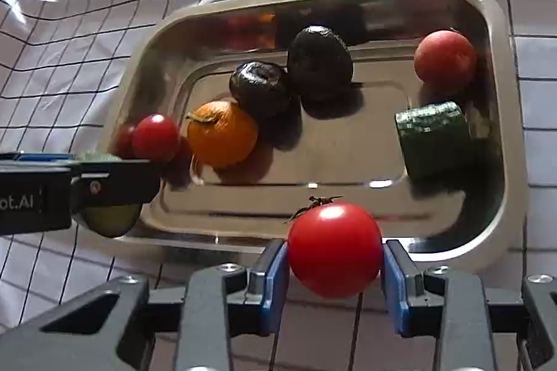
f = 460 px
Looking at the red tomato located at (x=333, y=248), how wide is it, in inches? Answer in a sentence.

The red tomato located at (x=333, y=248) is roughly 1.1in across.

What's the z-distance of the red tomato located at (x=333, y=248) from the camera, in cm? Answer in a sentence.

The red tomato located at (x=333, y=248) appears at a camera distance of 12.4cm.

